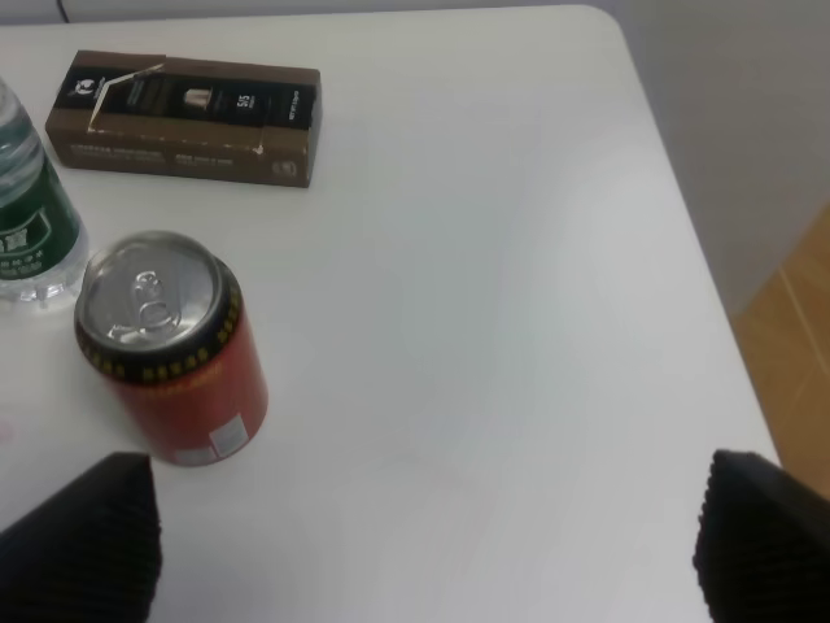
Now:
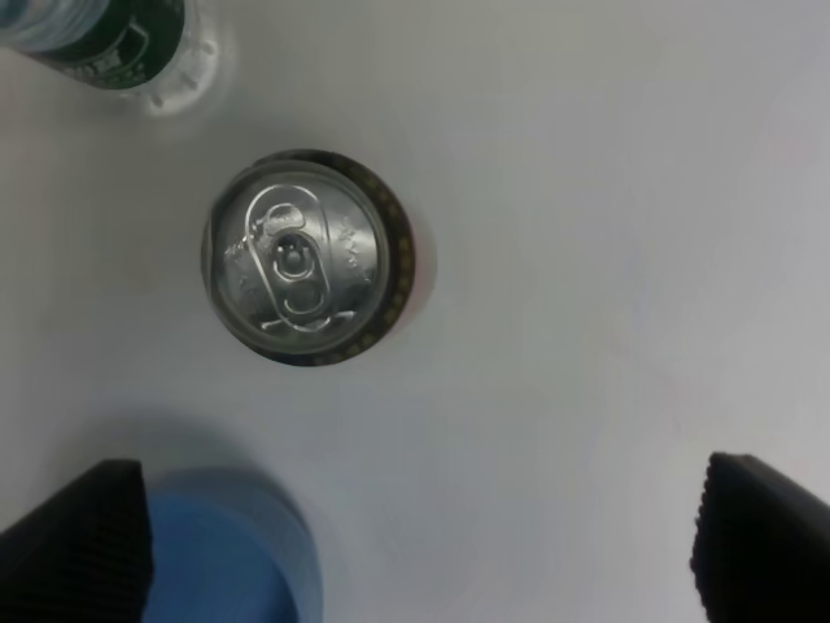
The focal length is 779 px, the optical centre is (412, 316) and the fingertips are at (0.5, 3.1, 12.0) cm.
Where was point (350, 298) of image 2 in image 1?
[189, 315]
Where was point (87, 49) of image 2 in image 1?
[5, 221]
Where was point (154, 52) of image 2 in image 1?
[52, 247]
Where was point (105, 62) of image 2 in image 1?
[15, 239]
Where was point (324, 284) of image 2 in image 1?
[172, 306]
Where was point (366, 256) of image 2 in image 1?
[205, 289]
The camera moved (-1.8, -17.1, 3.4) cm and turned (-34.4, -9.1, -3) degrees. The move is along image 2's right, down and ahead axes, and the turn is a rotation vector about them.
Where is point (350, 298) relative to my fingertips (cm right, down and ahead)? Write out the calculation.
Same point in image 1: (189, 315)
Lens distortion: small
Corrected for the turn = (189, 315) rotated by (34.4, 9.1, 3) degrees = (304, -221)
Parallax in y = -221 − 298 = -519 px
Pixels from centre = -221 − 316 = -537 px
Depth = (focal length × move down − pixels from centre × move ahead) / parallax = (779 × (-17.1) − (-537) × 3.4) / (-519) = (-13320.9 − (-1825.8)) / (-519) = -11495.1 / (-519) = 22.1 cm
Right of the camera = (x − centre x) × depth / focal length = (350 − 412) × 22.1 / 779 = -1.8 cm
Down from the camera = (y − centre y) × depth / focal length = (298 − 316) × 22.1 / 779 = -0.5 cm
Offset = (right, down, depth) − fingertips = (-1.8, -0.5, 22.1) − (0.5, 3.1, 12.0) = (-2.3, -3.6, 10.1) cm
Between the fingers? no
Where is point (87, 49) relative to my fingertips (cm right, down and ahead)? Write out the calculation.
Same point in image 1: (5, 221)
Lens distortion: small
Corrected for the turn = (5, 221) rotated by (34.4, 9.1, 3) degrees = (76, -362)
Parallax in y = -362 − 49 = -411 px
Pixels from centre = -362 − 316 = -678 px
Depth = (focal length × move down − pixels from centre × move ahead) / parallax = (779 × (-17.1) − (-678) × 3.4) / (-411) = (-13320.9 − (-2305.2)) / (-411) = -11015.7 / (-411) = 26.8 cm
Right of the camera ≈ -11.0 cm
Down from the camera ≈ -9.0 cm
Offset = (right, down, depth) − fingertips = (-11.0, -9.0, 26.8) − (0.5, 3.1, 12.0) = (-11.5, -12.1, 14.8) cm
Between the fingers? no
